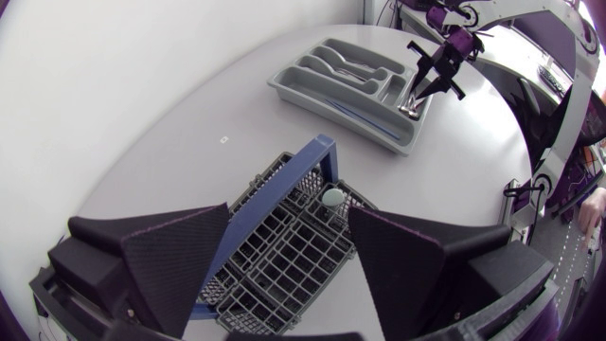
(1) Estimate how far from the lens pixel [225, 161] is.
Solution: 20.1 in.
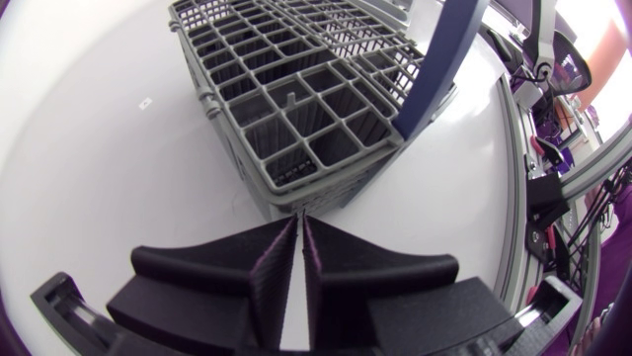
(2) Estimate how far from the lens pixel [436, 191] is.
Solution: 8.7 in.
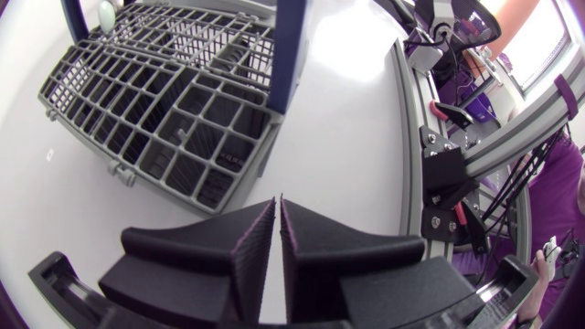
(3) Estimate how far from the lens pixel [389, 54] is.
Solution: 15.8 in.
